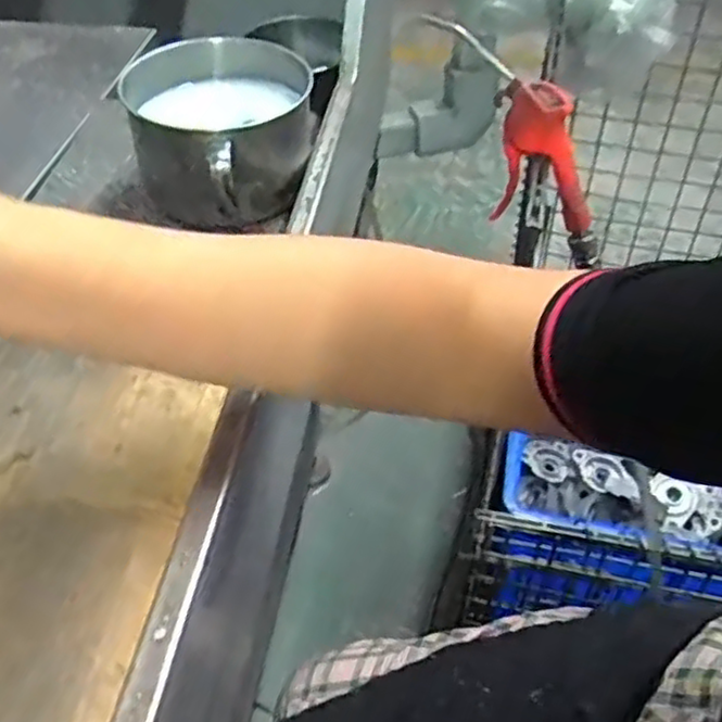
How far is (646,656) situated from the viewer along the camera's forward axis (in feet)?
1.749

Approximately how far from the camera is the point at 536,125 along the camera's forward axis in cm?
63.2

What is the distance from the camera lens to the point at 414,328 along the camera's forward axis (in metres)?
0.365

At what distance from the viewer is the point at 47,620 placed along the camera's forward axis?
34.6 cm

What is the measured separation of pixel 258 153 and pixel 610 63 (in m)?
0.676

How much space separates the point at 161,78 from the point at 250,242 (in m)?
0.310

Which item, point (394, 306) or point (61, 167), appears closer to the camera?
point (394, 306)

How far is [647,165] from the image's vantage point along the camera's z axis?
1498 mm

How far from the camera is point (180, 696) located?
66.8 cm

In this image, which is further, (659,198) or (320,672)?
(659,198)

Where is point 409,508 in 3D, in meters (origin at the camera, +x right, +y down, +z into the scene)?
(0.078, 0.237, 1.253)

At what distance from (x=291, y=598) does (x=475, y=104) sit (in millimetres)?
808

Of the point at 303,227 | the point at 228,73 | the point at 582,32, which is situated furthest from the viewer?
the point at 582,32

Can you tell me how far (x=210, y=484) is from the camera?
39.2 centimetres

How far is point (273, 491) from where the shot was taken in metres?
0.472

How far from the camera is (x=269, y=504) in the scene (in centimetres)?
47.5

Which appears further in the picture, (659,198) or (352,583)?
(659,198)

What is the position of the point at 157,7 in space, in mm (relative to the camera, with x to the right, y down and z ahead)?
(-251, -437, 955)

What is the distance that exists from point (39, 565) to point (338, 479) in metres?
0.892

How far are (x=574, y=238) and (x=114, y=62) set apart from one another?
1.636 ft

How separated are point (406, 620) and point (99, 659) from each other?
1.004 m

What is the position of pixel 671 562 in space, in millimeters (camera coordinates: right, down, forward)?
(330, 215, 834)

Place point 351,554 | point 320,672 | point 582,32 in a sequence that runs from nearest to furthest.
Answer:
point 320,672, point 582,32, point 351,554
